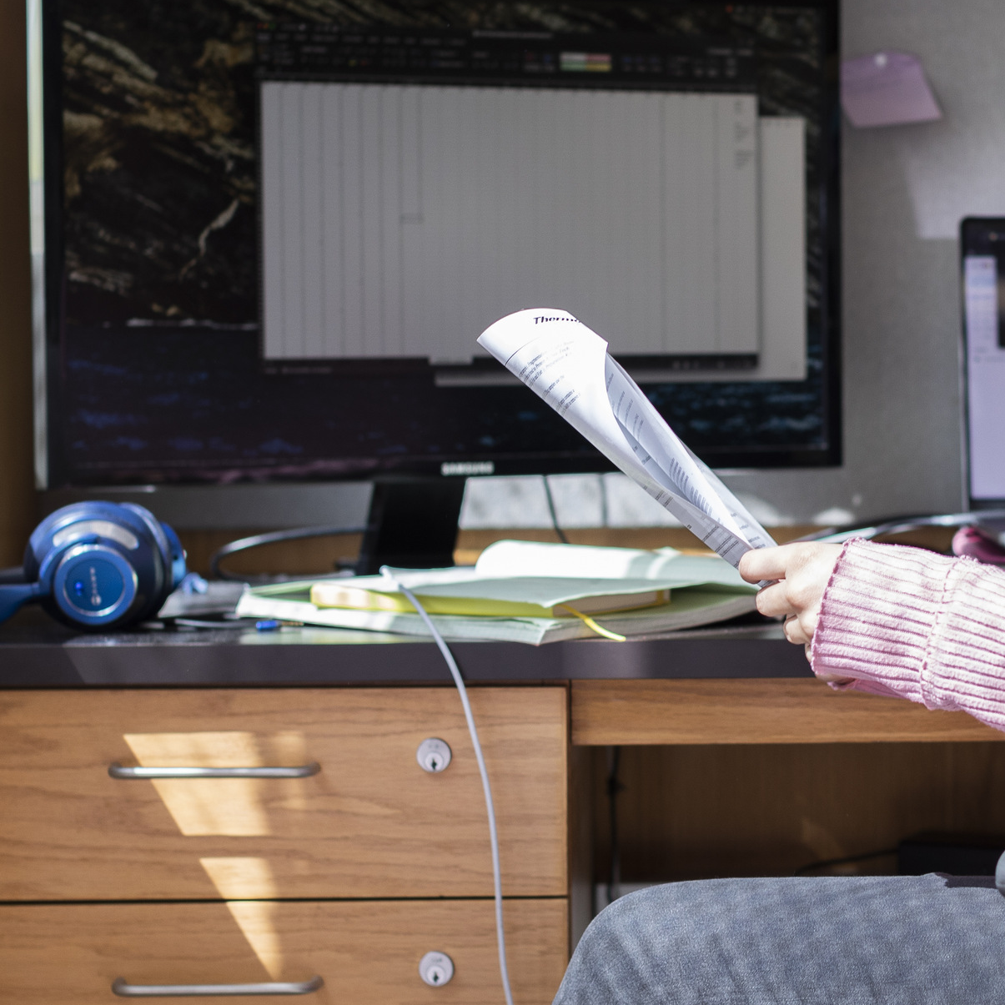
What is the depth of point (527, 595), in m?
1.59
